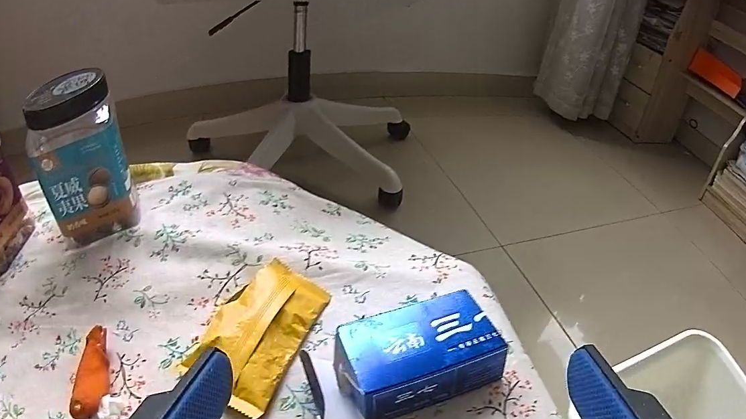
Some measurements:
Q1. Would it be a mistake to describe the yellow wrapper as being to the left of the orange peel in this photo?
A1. yes

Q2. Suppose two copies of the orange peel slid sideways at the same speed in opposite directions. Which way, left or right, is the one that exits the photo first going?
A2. left

